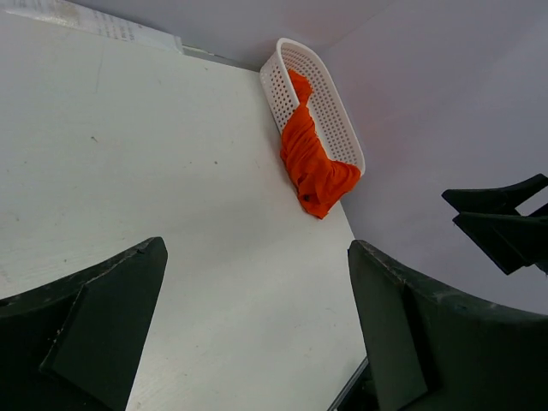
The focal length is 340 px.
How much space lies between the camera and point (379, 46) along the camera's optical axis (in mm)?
822

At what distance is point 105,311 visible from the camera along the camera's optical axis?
0.320 feet

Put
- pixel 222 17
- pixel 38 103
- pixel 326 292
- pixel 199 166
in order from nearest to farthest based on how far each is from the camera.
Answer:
pixel 38 103 < pixel 199 166 < pixel 222 17 < pixel 326 292

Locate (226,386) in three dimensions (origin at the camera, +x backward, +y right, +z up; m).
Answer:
(-0.461, -0.057, -0.245)

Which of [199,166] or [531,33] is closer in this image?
[199,166]

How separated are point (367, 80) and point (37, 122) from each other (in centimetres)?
73.6

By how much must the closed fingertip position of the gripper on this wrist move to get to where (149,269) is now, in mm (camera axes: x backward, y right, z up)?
(18, -41, -7)

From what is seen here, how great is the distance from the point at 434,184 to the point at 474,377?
836 mm

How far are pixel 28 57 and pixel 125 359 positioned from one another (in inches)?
17.81

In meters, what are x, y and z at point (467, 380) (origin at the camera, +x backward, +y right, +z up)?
(-0.063, 0.038, -0.033)

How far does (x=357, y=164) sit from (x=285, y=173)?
23.1cm

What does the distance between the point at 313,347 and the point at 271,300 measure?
0.427ft

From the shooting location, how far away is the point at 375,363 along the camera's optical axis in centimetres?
11.3

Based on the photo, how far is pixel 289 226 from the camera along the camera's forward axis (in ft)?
2.249

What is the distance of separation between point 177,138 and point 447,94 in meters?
0.612

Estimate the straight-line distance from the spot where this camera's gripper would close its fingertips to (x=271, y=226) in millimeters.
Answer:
494

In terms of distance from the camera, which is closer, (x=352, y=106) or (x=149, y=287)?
(x=149, y=287)

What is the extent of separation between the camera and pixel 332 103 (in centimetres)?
88.4

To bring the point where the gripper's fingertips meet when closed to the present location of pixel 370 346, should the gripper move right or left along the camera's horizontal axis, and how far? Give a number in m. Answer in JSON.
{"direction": "right", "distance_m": 0.042}

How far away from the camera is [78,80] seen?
0.448 m

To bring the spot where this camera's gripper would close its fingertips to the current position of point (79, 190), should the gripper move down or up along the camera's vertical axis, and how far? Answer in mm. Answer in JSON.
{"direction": "up", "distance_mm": 39}

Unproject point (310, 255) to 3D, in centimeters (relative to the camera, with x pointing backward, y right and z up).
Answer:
(-70.7, 9.0, -9.8)

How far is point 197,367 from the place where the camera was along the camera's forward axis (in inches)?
17.25

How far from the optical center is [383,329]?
105mm

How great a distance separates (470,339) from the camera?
0.060 meters

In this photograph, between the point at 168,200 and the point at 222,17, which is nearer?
the point at 168,200

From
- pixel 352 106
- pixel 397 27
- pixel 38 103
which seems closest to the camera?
pixel 38 103
